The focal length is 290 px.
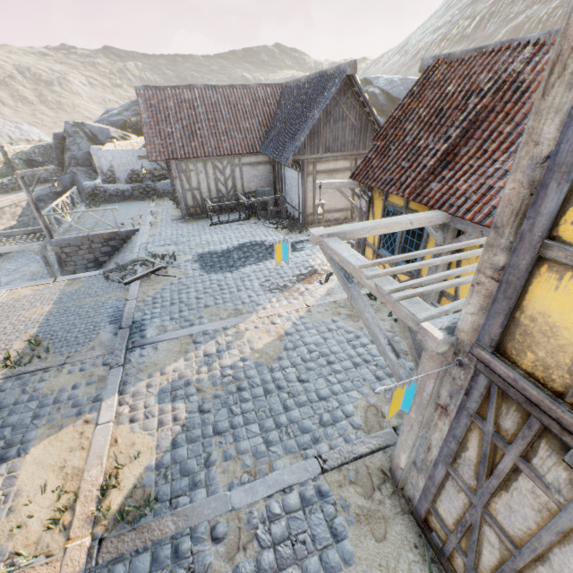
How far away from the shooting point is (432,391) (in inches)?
119

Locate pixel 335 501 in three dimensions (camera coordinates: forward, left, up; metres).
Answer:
(4.07, -0.69, -3.06)

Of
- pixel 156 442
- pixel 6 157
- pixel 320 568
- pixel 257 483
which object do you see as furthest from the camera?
pixel 6 157

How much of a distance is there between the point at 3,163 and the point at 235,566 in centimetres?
3277

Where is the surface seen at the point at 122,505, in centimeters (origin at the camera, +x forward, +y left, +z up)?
(413, 237, -315)

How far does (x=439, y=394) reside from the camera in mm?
2939

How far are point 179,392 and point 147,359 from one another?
1.41 metres

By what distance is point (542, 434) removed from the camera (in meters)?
2.04

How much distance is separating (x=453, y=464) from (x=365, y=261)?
8.12 feet

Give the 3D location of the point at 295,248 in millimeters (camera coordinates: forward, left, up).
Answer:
(11547, -343, 1534)

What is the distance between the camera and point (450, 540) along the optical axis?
321cm

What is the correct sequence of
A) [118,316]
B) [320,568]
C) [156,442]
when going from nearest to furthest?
1. [320,568]
2. [156,442]
3. [118,316]

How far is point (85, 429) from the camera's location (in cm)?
516

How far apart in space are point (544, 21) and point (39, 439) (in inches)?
4032

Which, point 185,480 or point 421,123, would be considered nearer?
point 185,480

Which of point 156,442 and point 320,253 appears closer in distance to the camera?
point 156,442

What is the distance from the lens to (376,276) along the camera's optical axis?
3.67 metres

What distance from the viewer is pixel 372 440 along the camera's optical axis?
15.7 ft

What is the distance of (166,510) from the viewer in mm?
4055

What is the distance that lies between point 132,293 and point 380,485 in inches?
325

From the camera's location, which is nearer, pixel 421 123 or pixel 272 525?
pixel 272 525

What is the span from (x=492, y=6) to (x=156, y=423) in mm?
113484

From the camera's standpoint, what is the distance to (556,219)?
1.68 m
